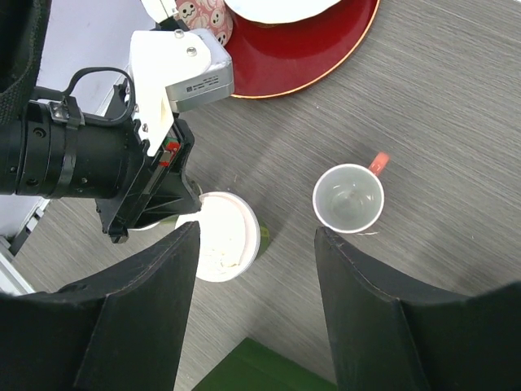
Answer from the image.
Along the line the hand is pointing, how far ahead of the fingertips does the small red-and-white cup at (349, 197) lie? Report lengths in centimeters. 16.8cm.
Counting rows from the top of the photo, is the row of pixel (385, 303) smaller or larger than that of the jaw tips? Larger.
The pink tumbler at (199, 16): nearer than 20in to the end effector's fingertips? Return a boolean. True
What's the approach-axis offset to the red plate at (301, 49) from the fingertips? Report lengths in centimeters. 35.0cm.
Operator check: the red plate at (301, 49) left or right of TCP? Right.
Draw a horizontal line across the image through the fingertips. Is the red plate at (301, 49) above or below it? Above.
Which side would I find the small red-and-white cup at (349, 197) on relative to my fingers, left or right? Right.
